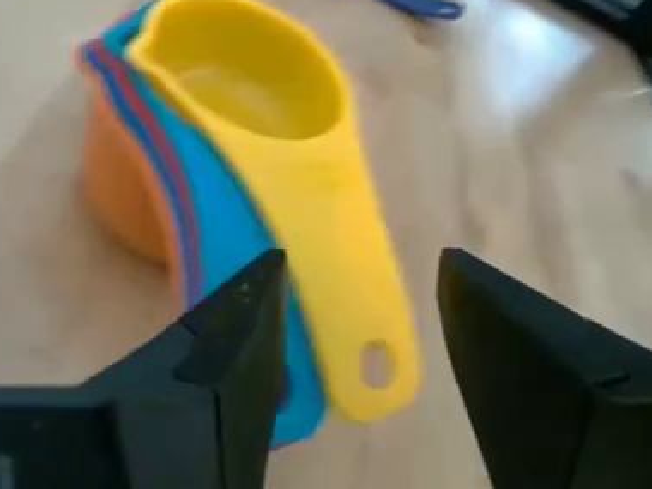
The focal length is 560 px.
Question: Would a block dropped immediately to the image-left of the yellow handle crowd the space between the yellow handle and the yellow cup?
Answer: Yes.

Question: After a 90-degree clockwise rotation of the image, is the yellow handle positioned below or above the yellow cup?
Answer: Below.

